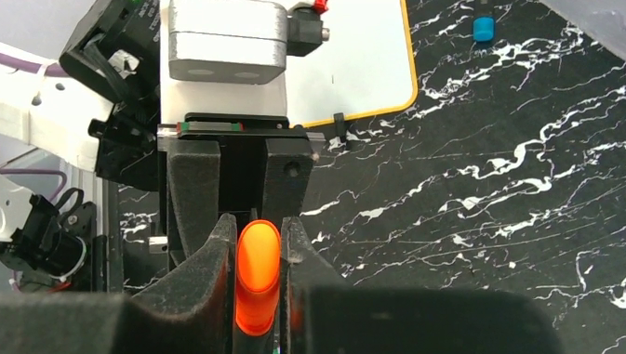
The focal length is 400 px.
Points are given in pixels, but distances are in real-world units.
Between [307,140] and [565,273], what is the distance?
346 mm

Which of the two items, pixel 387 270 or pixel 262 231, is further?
pixel 387 270

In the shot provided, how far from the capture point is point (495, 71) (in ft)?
1.825

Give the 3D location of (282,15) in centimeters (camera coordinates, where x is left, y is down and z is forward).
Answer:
(1.1, -5.8, 14.3)

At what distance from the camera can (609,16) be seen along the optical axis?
20.12 inches

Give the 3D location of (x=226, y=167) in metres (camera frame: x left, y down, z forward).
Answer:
(0.041, -0.004, 0.187)

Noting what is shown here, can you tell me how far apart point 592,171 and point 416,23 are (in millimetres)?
337

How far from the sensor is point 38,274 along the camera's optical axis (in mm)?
521

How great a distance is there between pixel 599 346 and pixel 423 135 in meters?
0.283

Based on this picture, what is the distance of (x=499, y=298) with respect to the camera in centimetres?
3.6

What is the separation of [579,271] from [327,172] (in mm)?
291

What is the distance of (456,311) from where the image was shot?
1.33 inches

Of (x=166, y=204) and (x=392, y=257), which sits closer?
(x=166, y=204)

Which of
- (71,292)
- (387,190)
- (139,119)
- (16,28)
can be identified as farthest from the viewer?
(16,28)

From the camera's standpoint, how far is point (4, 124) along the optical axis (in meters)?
0.261

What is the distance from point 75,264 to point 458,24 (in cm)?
66.0

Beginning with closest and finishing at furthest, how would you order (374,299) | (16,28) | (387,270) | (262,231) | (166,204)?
(374,299) → (262,231) → (166,204) → (387,270) → (16,28)

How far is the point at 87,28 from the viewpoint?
20.5 cm

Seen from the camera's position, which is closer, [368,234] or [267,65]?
[267,65]

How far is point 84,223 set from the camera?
0.601 metres

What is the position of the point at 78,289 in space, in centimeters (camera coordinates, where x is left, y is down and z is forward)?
(33.3, 16.0, 54.7)

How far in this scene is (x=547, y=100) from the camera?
0.512 metres

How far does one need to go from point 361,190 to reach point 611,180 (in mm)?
262
